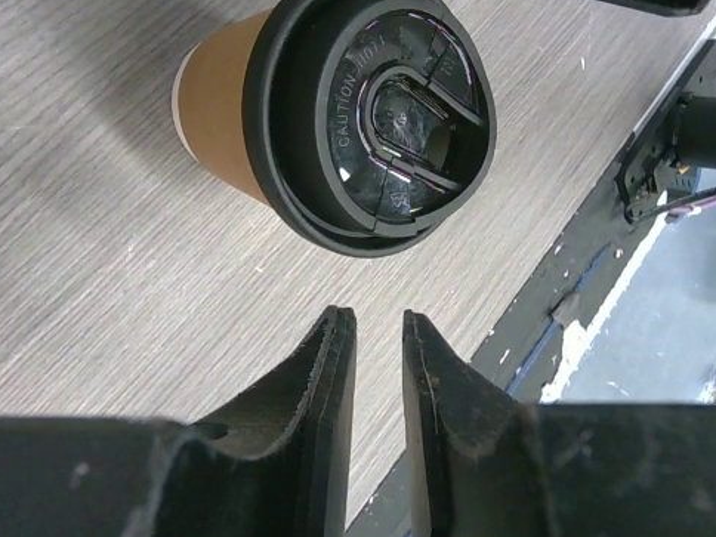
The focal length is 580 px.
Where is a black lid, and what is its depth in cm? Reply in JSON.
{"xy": [373, 129], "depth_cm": 16.7}
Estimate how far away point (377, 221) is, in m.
0.173
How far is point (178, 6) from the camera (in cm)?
22.2
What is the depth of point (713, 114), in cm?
49.1
